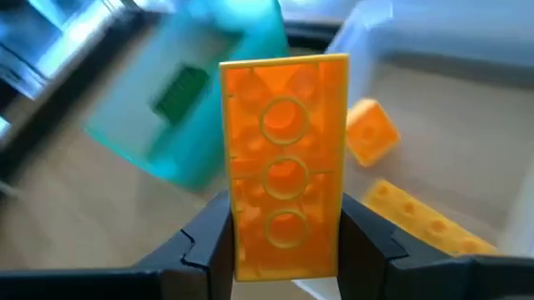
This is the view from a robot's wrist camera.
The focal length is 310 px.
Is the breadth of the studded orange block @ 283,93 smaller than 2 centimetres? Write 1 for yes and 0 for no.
0
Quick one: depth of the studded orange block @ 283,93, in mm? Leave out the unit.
77
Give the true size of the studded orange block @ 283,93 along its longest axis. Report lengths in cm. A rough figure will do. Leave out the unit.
6
